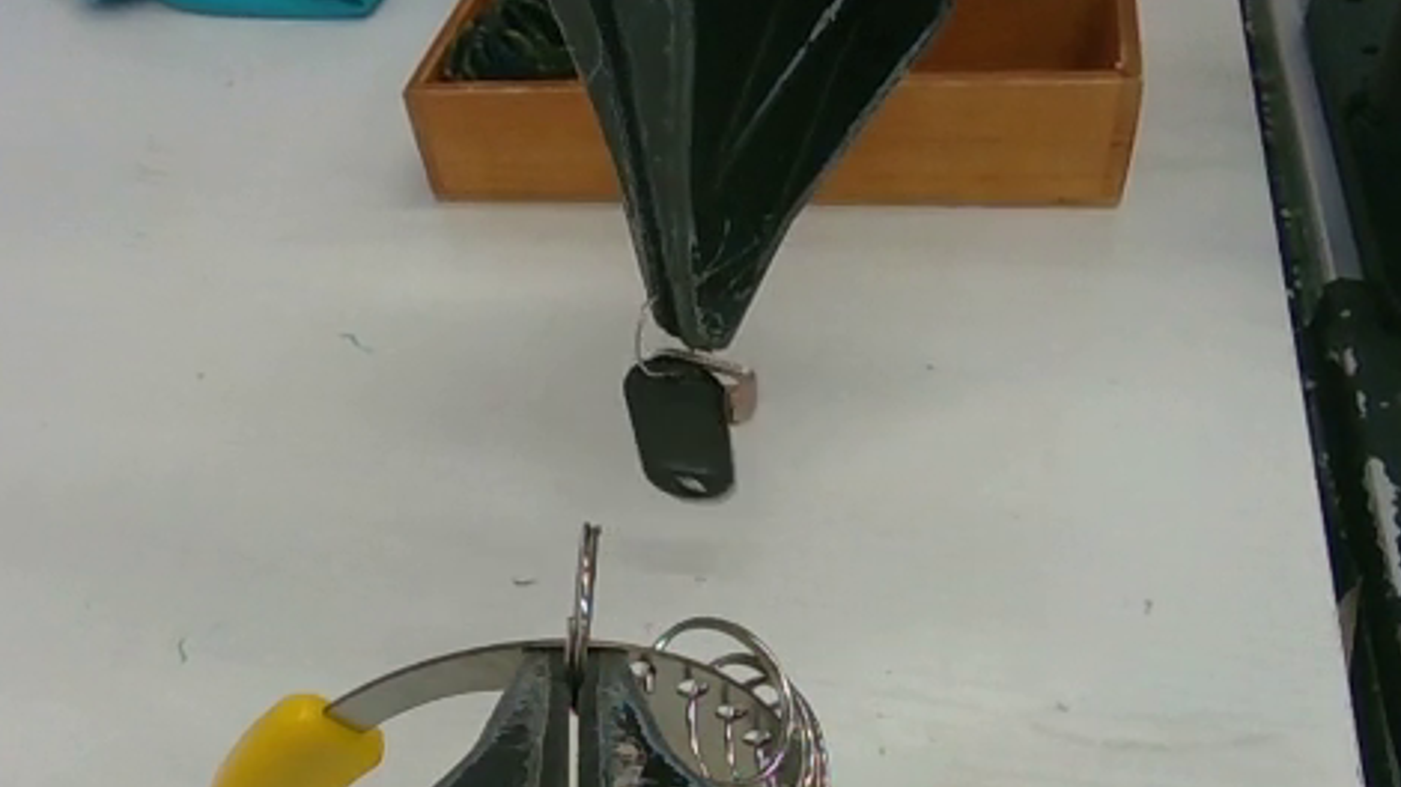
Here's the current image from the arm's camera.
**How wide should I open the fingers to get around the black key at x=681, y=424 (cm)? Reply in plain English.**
From the image, the width of the black key at x=681, y=424 is estimated at 2.3 cm.

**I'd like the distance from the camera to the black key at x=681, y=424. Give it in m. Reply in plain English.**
The range from the camera to the black key at x=681, y=424 is 0.243 m.

